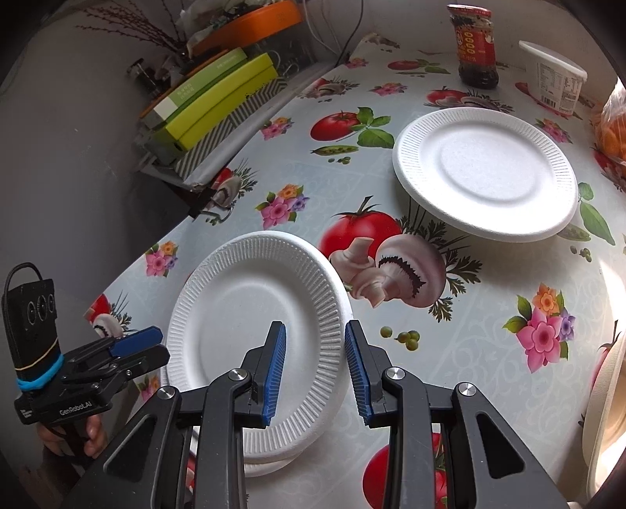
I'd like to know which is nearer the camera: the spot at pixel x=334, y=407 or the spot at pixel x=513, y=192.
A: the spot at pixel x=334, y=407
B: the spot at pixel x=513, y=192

A

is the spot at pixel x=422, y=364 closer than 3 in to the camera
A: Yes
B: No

B

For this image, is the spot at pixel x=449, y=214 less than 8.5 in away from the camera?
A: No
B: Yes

B

